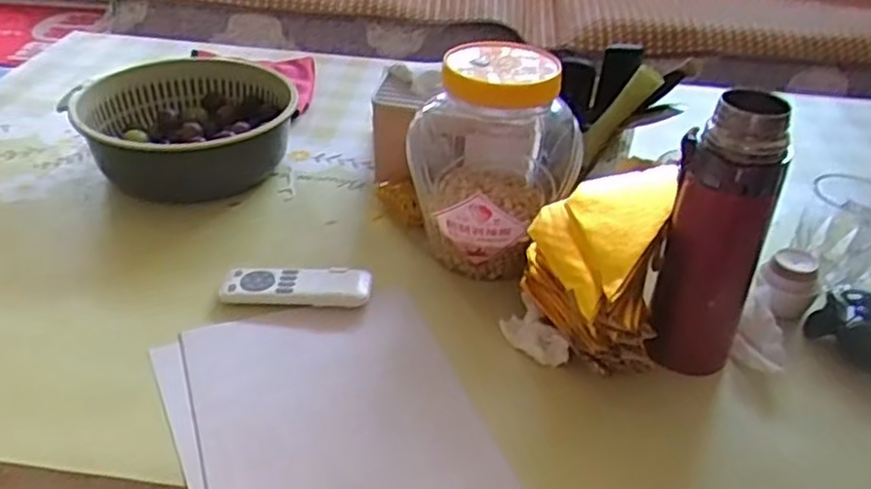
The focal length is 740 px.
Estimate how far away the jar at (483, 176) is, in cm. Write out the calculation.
Endpoints: (494, 41), (494, 280)
Actual size ≈ 20.9 cm
Size in the image = 280 − 41 = 239 px
Depth = focal length × actual size / size in the image = 740 × 20.9 / 239 = 64.7 cm
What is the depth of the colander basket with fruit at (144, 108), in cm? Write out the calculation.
Endpoints: (55, 108), (296, 108)
Actual size ≈ 26.4 cm
Size in the image = 296 − 55 = 241 px
Depth = focal length × actual size / size in the image = 740 × 26.4 / 241 = 81.1 cm
